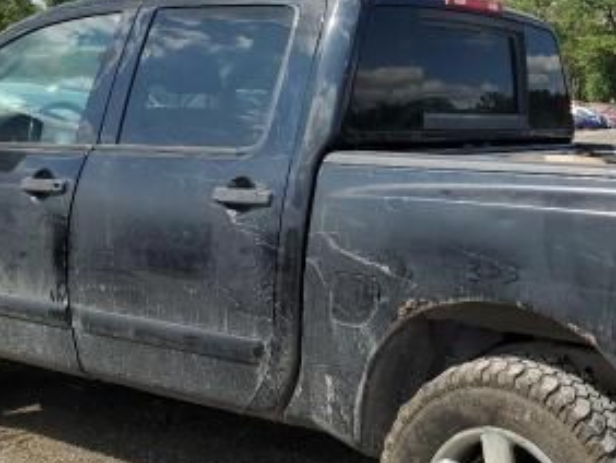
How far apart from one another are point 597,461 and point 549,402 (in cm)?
19

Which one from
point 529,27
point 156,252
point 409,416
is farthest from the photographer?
point 529,27

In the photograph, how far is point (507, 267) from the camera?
2.93m

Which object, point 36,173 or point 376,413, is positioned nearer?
point 376,413

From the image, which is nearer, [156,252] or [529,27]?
[156,252]

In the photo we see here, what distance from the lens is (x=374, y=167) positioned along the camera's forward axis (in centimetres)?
329

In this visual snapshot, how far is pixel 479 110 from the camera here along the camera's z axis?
425 cm

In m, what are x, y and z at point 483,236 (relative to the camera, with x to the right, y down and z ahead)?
(0.49, 0.02, 2.98)

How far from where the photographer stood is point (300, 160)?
11.4ft

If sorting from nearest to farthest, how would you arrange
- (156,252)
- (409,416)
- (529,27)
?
(409,416) → (156,252) → (529,27)

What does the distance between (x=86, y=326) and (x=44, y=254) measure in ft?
1.11

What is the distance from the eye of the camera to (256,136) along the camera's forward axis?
144 inches

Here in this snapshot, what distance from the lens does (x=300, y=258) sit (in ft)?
11.2

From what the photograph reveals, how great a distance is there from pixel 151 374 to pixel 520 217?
157cm

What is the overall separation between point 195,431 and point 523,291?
8.06 ft

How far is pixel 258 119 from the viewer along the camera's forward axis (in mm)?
3669

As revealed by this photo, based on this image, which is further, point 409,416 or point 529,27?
point 529,27

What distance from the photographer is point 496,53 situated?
14.4 ft

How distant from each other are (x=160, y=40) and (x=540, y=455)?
2135 millimetres

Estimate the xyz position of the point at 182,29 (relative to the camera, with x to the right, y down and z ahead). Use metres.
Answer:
(-0.46, -0.75, 4.04)

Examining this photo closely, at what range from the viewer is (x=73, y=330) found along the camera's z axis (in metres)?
4.12

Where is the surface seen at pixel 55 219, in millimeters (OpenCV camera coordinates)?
(-932, -49, 4143)

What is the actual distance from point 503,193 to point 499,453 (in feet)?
2.33
